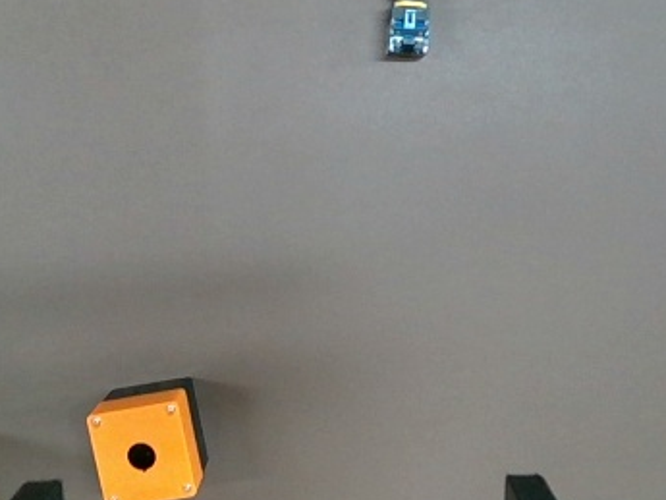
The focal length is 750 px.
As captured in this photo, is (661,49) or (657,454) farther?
(657,454)

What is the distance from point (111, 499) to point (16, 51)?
14.45 inches

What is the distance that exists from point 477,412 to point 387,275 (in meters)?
0.143

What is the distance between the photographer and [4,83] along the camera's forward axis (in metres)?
0.606

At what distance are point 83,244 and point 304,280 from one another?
0.186 m

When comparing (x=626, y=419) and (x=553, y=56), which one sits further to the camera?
(x=626, y=419)

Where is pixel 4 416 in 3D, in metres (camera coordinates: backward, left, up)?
(-0.645, 0.282, -0.142)

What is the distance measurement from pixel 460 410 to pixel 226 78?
34.1 centimetres

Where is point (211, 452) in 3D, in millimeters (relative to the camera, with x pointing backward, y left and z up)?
(-650, 105, -174)

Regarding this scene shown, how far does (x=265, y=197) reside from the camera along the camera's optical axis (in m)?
0.619

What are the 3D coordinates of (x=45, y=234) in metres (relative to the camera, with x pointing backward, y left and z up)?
(-0.623, 0.240, 0.013)

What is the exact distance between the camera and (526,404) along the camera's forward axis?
64.4 cm

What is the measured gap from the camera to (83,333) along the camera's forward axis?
2.084 feet

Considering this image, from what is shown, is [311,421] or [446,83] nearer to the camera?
[446,83]

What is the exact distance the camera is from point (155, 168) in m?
0.616

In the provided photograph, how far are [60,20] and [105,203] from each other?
153mm

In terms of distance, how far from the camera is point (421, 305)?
24.88 inches

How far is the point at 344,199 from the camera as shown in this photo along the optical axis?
619 millimetres

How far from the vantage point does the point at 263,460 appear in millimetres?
651

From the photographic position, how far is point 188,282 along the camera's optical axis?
629 millimetres

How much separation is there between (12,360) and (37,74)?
0.242 m
